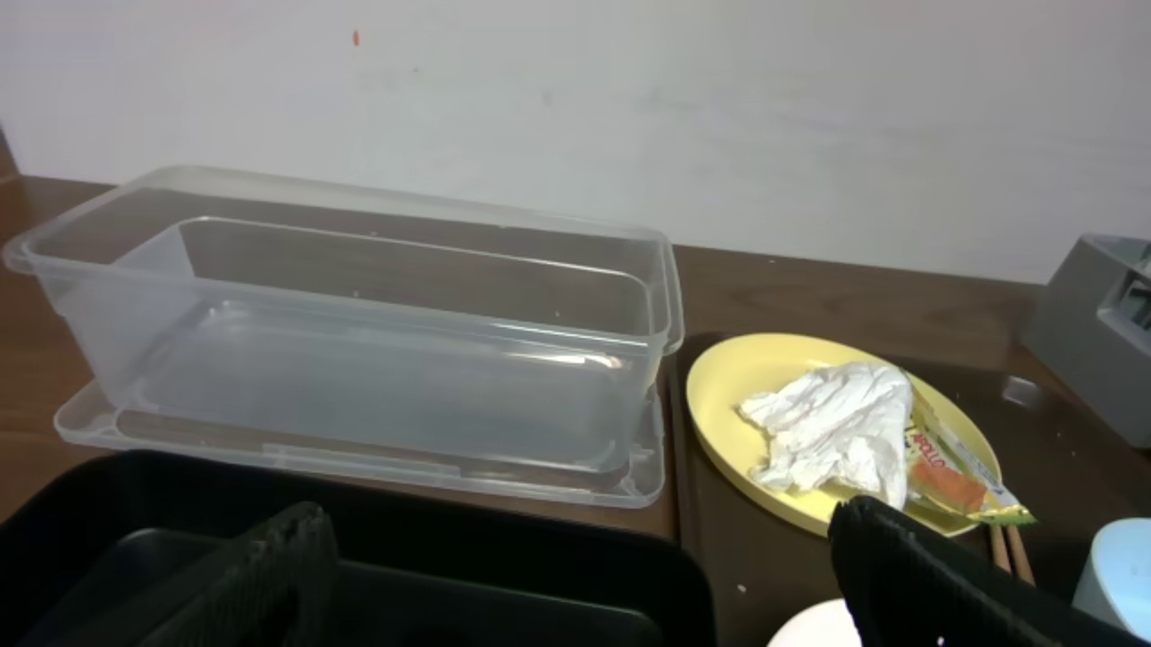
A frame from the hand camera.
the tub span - 30 centimetres.
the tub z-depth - 27 centimetres.
